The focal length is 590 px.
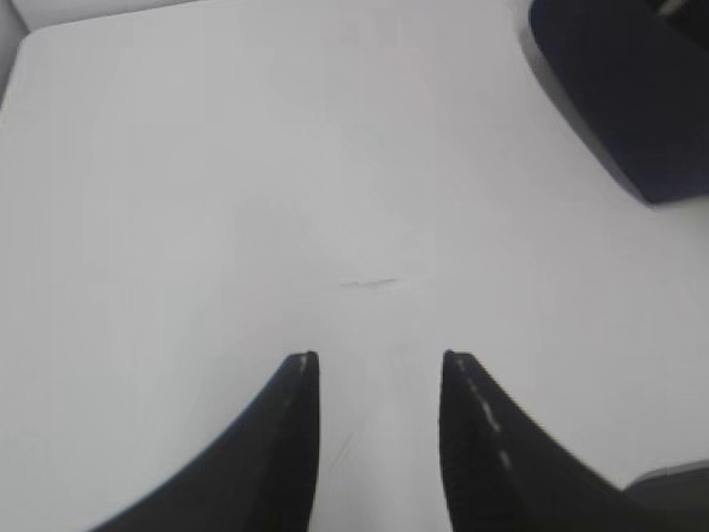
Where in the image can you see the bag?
(648, 90)

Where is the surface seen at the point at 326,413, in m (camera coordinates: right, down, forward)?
(-0.016, 0.083, 0.340)

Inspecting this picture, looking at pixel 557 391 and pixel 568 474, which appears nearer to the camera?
pixel 568 474

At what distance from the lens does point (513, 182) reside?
41.7cm

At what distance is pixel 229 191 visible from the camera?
444 millimetres

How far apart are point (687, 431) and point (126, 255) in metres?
0.364

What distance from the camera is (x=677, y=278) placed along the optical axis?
360mm

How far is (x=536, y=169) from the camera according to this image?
0.421 m

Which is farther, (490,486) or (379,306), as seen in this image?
(379,306)

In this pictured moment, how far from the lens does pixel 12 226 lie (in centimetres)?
44.2

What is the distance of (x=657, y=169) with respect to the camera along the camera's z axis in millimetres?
391

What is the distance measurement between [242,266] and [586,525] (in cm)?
35.5

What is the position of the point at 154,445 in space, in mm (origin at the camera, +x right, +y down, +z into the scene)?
(-113, 101, 342)

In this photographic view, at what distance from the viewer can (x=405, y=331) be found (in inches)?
14.38

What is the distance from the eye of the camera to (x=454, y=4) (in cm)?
53.4

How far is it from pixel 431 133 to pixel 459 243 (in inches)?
4.09

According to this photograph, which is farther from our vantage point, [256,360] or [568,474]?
[256,360]

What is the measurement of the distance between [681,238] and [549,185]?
0.089 m
